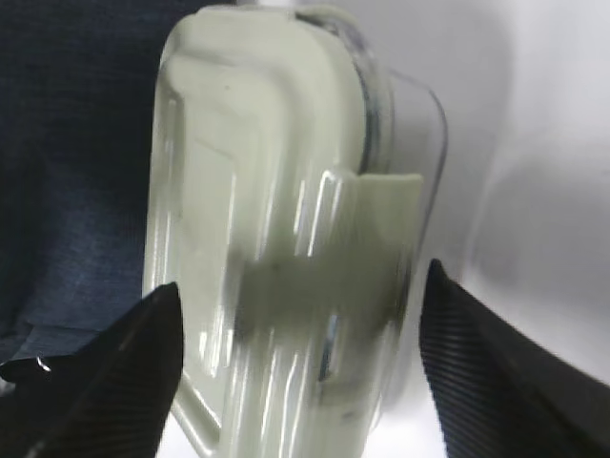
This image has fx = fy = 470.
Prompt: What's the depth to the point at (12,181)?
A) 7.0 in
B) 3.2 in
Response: A

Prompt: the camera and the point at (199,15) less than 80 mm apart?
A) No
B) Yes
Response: A

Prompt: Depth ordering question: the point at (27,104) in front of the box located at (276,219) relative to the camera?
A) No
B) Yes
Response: A

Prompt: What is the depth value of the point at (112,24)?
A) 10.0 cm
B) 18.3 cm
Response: B

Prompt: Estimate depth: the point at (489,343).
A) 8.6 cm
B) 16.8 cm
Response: A

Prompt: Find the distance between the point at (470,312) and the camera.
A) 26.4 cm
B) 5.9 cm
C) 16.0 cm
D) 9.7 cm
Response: D

